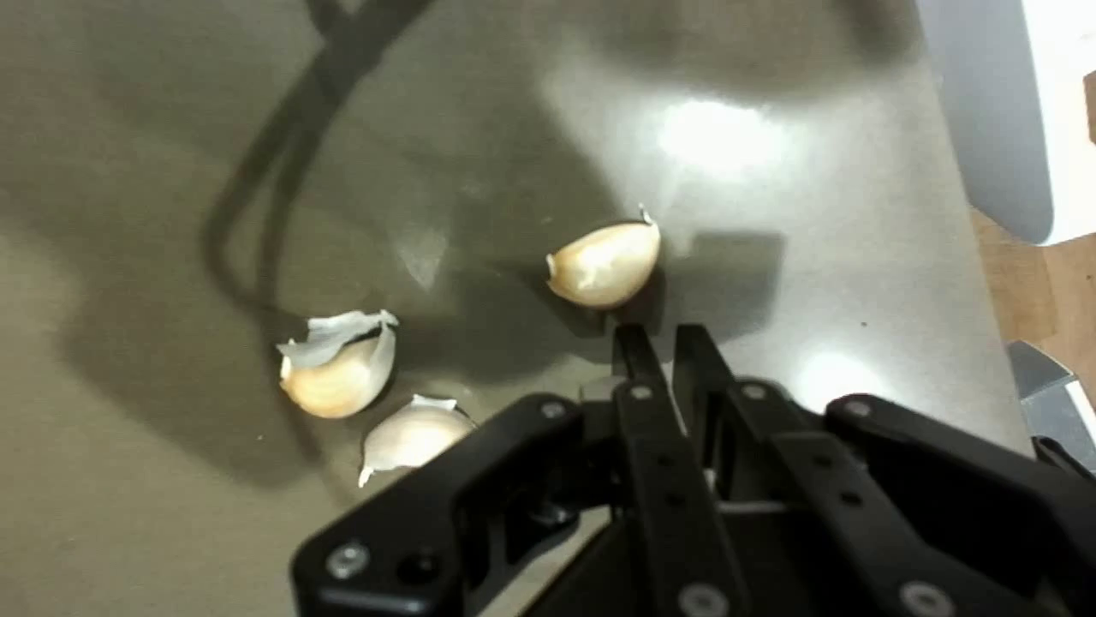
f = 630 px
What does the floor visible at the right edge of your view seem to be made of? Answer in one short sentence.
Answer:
It seems to be made of wood.
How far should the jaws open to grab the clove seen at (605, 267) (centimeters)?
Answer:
2.2
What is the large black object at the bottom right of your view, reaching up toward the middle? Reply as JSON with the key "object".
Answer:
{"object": "robot gripper"}
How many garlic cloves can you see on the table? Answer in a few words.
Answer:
Three garlic cloves.
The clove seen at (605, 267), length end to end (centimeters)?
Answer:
3.1
